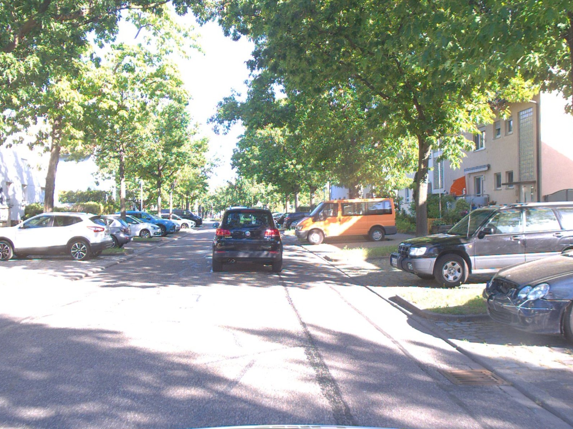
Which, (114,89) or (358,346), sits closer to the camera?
(358,346)

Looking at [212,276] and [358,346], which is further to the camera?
[212,276]

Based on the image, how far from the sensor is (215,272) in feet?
46.9

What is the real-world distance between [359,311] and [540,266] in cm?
282

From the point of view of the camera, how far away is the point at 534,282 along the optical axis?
6.84 meters

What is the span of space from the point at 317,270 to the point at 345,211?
1262 cm

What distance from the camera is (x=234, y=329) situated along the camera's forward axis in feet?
24.6

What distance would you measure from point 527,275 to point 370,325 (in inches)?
82.7

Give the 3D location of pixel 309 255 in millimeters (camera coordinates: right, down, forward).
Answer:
(805, 1347, 20089)

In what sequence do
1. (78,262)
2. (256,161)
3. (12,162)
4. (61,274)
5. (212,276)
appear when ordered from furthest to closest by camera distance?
(256,161) > (12,162) > (78,262) > (61,274) > (212,276)

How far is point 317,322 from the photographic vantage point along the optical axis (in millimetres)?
8163

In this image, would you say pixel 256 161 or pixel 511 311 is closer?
pixel 511 311

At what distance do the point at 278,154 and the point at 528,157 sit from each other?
80.0 ft

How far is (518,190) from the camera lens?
99.6 ft

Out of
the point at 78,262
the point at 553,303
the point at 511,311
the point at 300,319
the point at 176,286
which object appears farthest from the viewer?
the point at 78,262

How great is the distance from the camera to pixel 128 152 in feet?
110

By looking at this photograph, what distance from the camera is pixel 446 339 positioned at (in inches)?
288

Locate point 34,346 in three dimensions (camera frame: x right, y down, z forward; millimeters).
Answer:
(-2958, 1479, 6726)

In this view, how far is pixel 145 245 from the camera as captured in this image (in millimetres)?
27430

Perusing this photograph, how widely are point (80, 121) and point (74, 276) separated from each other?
582 inches

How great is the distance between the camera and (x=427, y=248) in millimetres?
11716

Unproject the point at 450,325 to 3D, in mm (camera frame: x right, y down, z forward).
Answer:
(2240, 1444, 7976)

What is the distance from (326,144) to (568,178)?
11759mm
